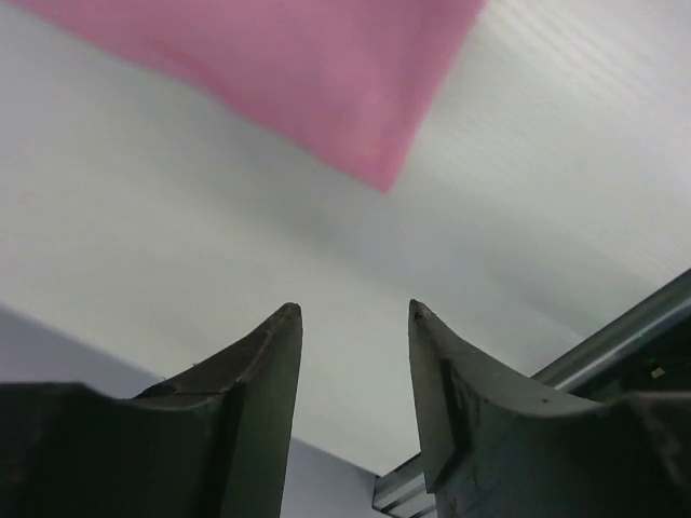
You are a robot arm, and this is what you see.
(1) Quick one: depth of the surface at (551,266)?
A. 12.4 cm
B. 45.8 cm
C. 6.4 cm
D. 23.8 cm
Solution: D.
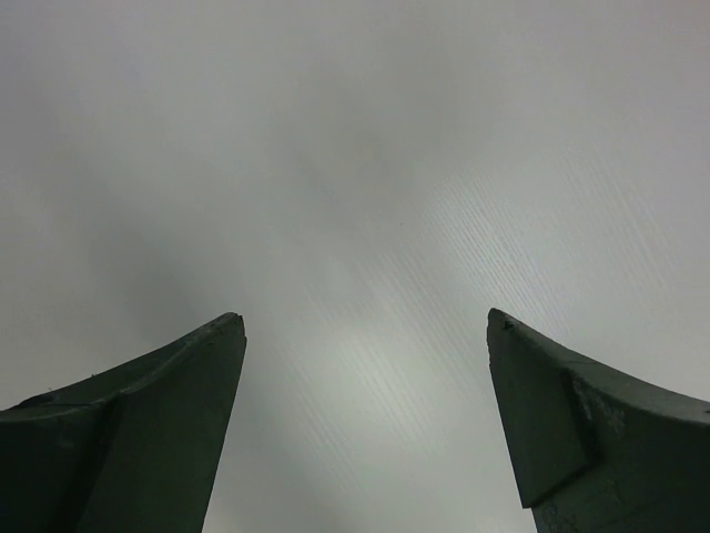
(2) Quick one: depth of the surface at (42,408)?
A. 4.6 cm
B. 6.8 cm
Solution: B.
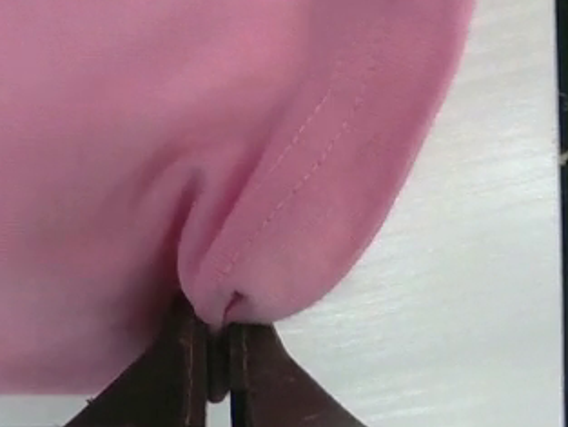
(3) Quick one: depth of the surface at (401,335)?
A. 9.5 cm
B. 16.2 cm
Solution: B.
